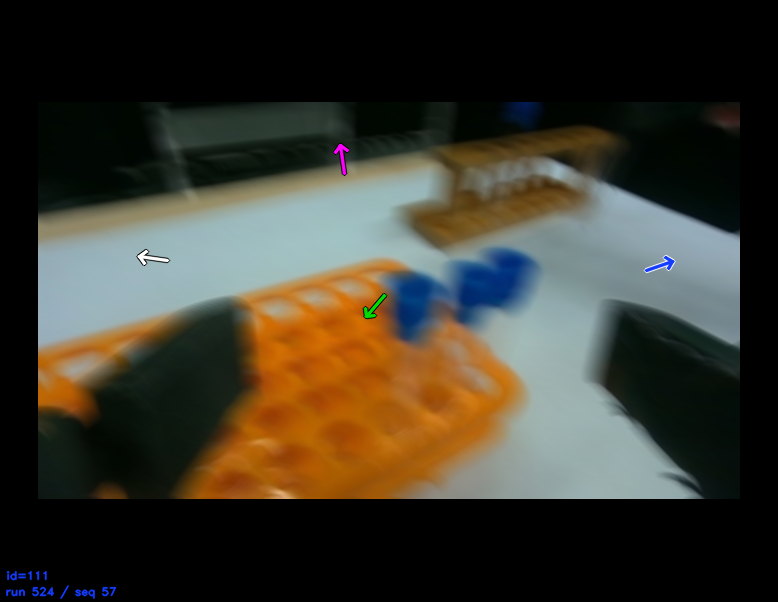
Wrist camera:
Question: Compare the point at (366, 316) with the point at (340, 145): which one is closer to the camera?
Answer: the point at (366, 316)

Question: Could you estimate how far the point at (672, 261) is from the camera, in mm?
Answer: 367 mm

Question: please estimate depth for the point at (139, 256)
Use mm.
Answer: 305 mm

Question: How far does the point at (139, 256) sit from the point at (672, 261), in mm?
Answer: 509 mm

